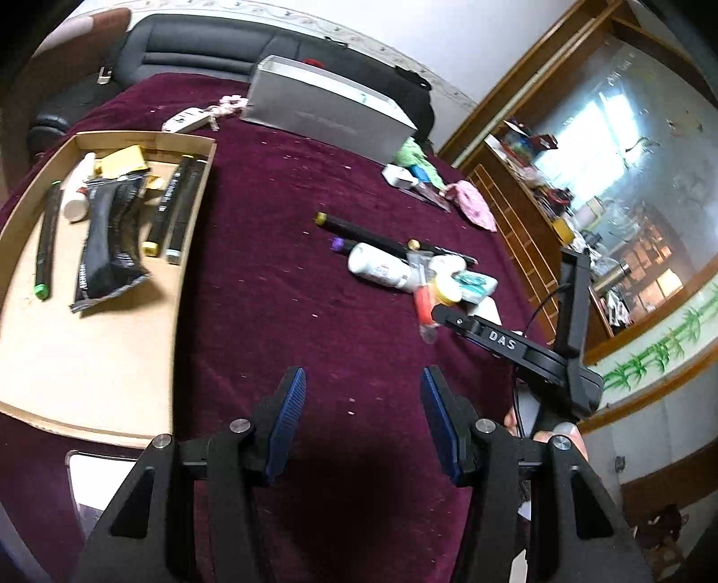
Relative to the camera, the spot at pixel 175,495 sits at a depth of 5 centimetres.
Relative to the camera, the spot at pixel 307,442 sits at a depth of 18 centimetres.
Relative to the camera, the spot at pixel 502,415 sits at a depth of 30 centimetres.
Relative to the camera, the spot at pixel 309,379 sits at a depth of 21 centimetres.
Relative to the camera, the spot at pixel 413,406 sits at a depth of 24 centimetres.
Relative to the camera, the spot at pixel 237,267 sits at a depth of 22 centimetres.
